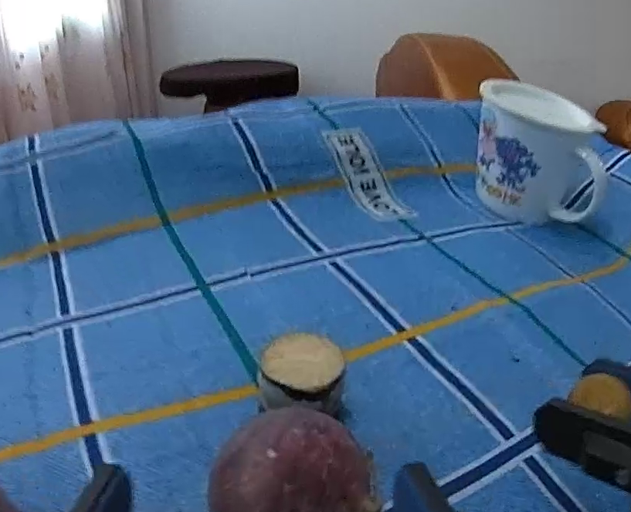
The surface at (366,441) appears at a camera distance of 17.3 cm.
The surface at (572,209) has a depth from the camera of 35.0 cm.
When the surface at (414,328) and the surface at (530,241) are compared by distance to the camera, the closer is the surface at (414,328).
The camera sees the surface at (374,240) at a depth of 30.6 cm.
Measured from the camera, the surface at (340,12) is 216.3 cm away.
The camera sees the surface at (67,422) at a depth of 16.6 cm.
